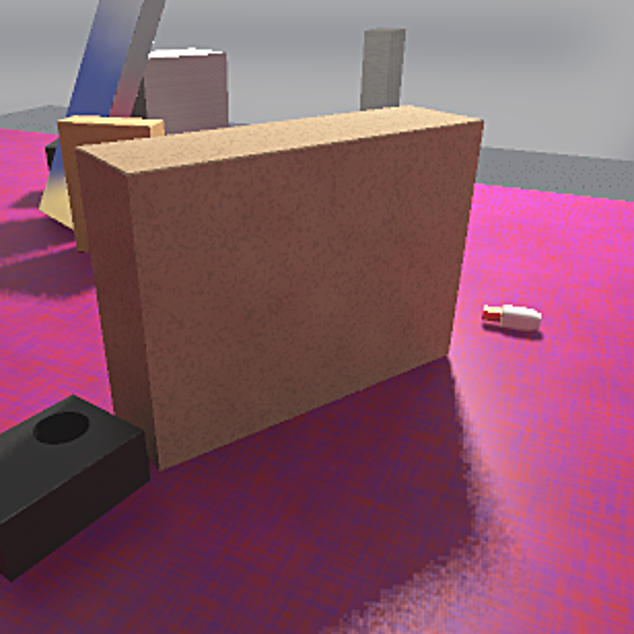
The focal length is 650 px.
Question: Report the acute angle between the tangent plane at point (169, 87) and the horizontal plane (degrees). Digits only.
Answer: 90

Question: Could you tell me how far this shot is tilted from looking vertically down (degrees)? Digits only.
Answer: 64

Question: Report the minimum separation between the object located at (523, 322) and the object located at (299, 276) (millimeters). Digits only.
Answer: 48

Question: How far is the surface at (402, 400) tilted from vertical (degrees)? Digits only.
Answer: 90

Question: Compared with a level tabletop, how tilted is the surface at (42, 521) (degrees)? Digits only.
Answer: 90

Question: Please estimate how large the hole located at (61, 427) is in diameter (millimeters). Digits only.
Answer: 24

